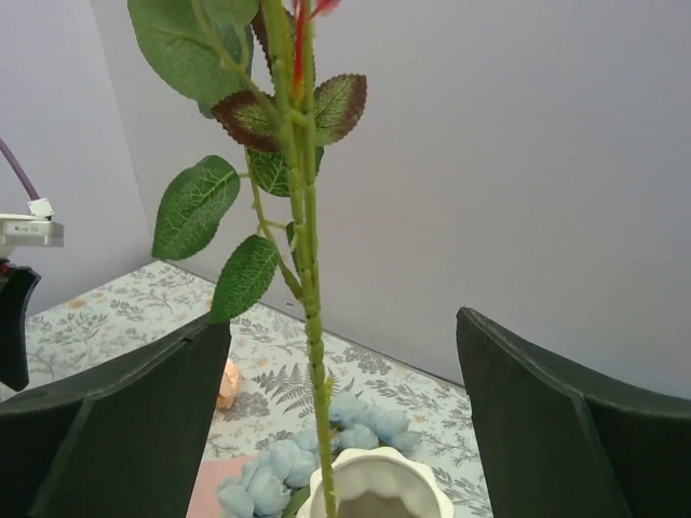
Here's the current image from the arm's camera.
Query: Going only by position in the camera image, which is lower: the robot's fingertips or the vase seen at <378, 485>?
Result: The vase seen at <378, 485>.
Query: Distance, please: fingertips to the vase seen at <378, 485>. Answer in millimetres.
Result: Approximately 127 millimeters.
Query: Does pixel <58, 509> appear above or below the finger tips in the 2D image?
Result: Below.
